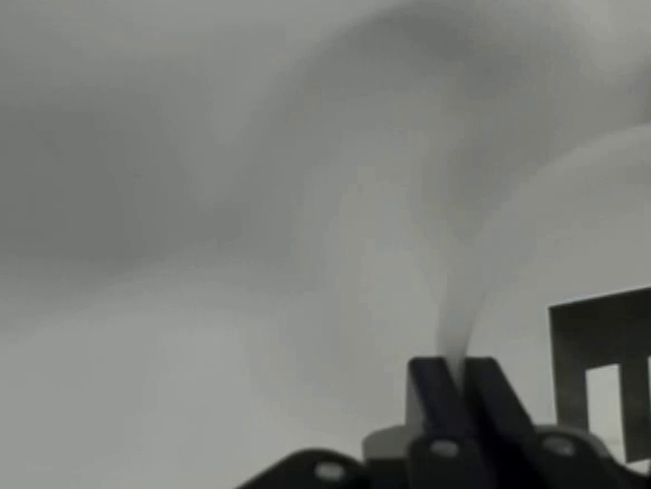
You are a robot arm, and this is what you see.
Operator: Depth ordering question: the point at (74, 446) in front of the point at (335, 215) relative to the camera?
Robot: yes
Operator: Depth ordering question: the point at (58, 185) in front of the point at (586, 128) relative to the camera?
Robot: yes
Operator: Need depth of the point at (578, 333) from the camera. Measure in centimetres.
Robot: approximately 19.4 cm
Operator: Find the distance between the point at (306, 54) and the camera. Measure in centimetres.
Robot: approximately 22.1 cm
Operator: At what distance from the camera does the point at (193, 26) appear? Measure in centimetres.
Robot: approximately 21.0 cm
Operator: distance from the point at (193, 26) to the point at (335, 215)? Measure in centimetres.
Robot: approximately 6.0 cm
